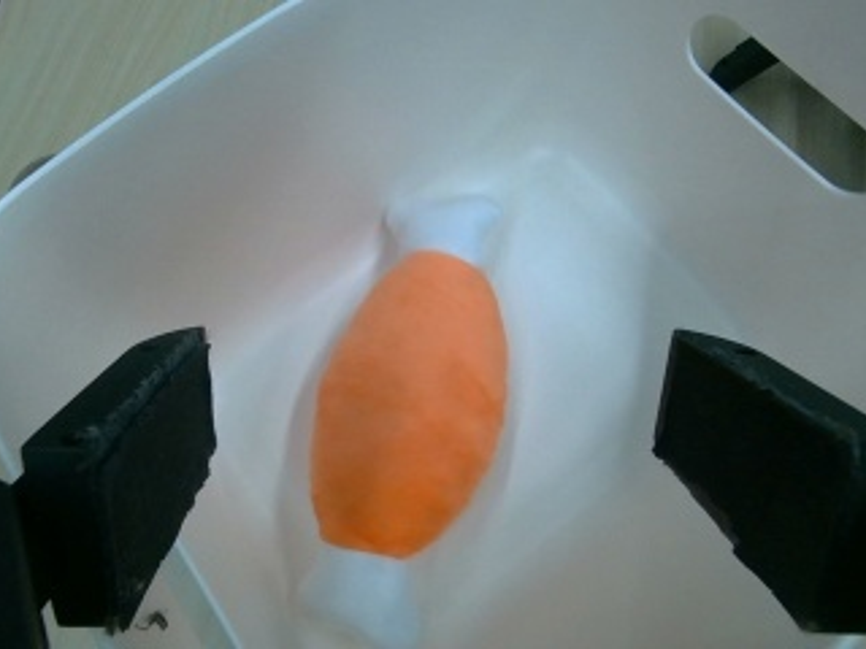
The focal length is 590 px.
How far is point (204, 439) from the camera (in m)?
0.093
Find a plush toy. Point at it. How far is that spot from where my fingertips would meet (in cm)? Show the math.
Where the fingertips would meet: pixel (434, 363), depth ≈ 11.4 cm
Plush toy: pixel (415, 382), depth ≈ 22.2 cm
Forward = object depth - fingertip depth = 22.2 - 11.4 = 10.8 cm
Right of the fingertips ≈ 0.2 cm
Down from the fingertips ≈ 1.4 cm
Distance = sqrt(forward^2 + right^2 + down^2) = sqrt(10.8^2 + 0.2^2 + 1.4^2) = 10.9 cm
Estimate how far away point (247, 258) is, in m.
0.242
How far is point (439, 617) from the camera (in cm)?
25.0
